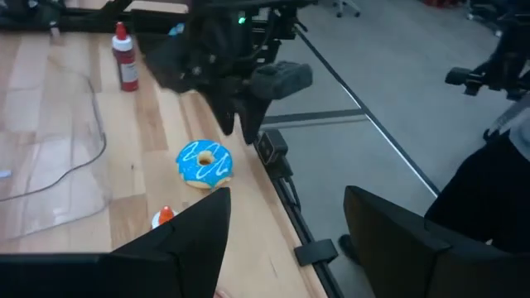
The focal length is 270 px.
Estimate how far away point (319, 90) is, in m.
2.282
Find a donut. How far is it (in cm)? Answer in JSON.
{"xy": [203, 161], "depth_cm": 41.2}
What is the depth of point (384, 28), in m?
3.715
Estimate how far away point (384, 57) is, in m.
3.048
